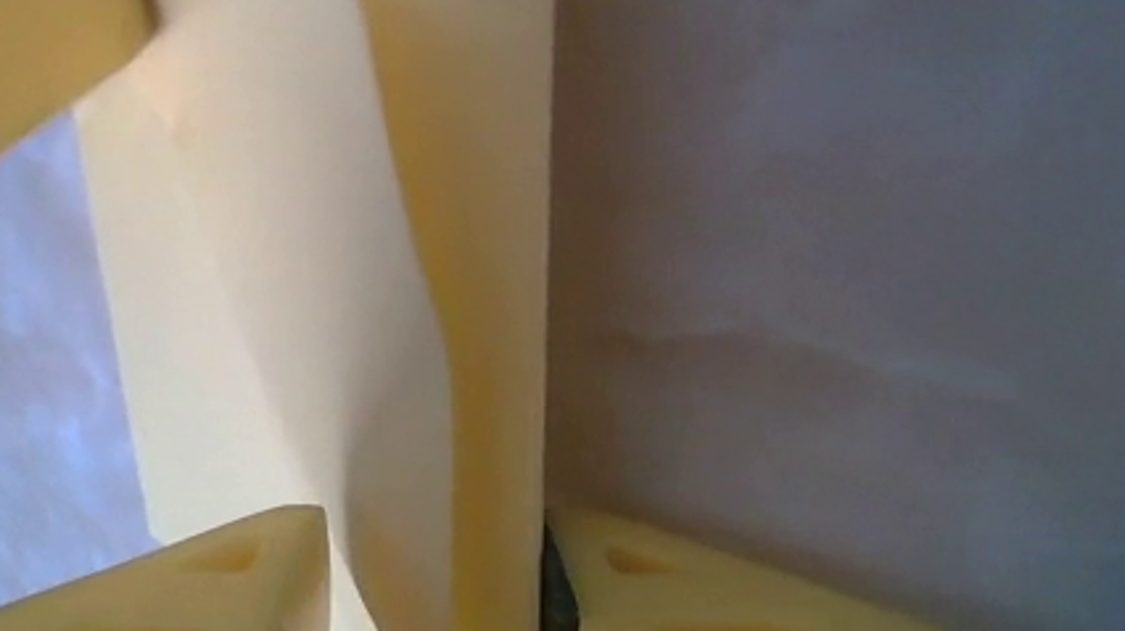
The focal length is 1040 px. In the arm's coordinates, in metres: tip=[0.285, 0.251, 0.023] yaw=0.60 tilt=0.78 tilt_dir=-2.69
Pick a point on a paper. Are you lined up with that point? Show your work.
Paper: at (468, 312)
Spot straight below the gripper: (469, 532)
Offset right in the picture ~ -0.003 m
Offset up in the picture ~ 0.020 m
Picture right, in the arm's axes = (cos(yaw), sin(yaw)) = (cos(0.60), sin(0.60)) = (0.825, 0.565)
Picture up, in the arm's axes = (-sin(yaw), cos(yaw)) = (-0.565, 0.825)
Move = offset right * picture right + offset up * picture up = -0.003 * (0.825, 0.565) + 0.020 * (-0.565, 0.825) = (-0.014, 0.015) m
New position = tip + move = (0.285, 0.251) + (-0.014, 0.015) = (0.271, 0.266) m
Length of the move = sqrt((-0.014)**2 + 0.015**2) = 0.021 m
Lined up (within 0.02 m)? 0.021 >= 0.02, so no
